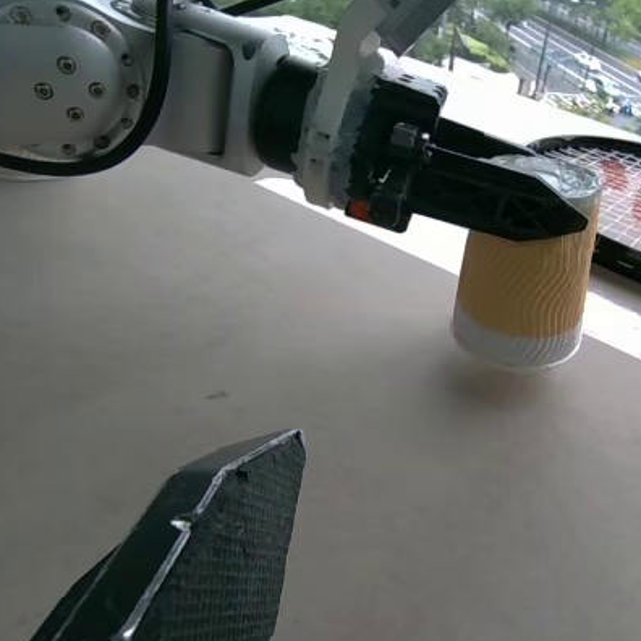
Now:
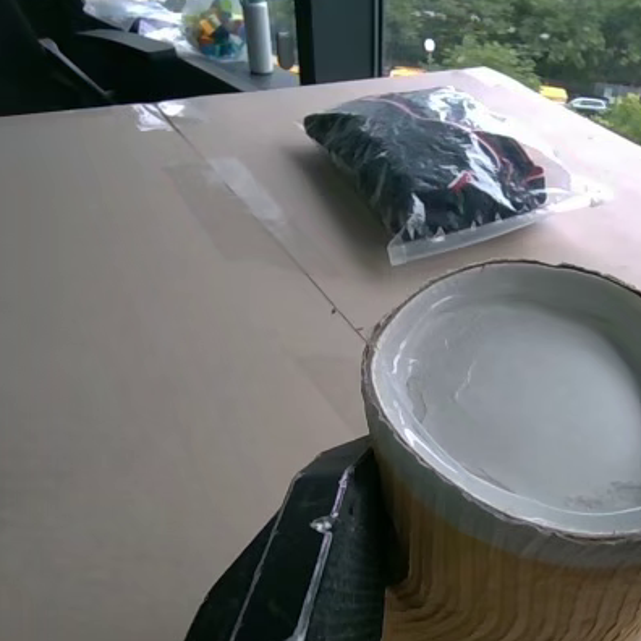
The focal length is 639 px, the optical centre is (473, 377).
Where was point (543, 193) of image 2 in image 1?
hidden
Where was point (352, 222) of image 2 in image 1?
hidden
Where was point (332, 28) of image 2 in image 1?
hidden
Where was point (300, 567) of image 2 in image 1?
on the gripper
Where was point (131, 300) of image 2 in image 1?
hidden
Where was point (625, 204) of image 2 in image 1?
hidden
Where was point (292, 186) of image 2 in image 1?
hidden
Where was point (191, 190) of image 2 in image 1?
hidden
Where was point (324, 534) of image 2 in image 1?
on the gripper
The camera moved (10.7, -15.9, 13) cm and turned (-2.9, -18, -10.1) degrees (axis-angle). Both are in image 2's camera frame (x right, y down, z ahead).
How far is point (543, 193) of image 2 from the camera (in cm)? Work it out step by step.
Same point in image 1: hidden, so can't triangulate
Estimated depth ≈ 40.9 cm
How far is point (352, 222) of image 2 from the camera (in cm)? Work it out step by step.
Same point in image 1: hidden, so can't triangulate
Estimated depth ≈ 42.7 cm
